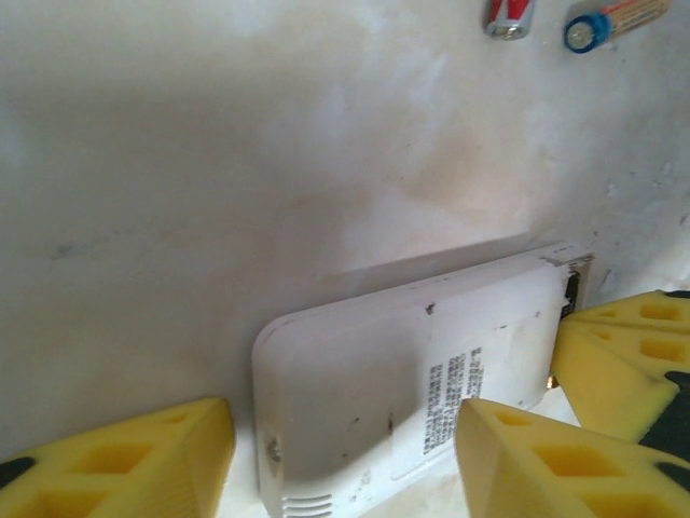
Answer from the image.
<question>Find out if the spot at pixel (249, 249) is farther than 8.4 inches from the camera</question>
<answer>No.</answer>
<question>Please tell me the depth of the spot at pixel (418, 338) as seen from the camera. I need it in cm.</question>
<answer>The camera is 9.5 centimetres from the spot at pixel (418, 338).</answer>
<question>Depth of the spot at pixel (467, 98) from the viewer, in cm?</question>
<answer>Somewhere near 10.9 centimetres.</answer>
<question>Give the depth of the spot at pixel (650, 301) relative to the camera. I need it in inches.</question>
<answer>Roughly 5.4 inches from the viewpoint.</answer>
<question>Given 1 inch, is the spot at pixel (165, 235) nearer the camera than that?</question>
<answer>No.</answer>
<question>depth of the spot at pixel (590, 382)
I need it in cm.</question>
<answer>Roughly 12.3 centimetres.</answer>
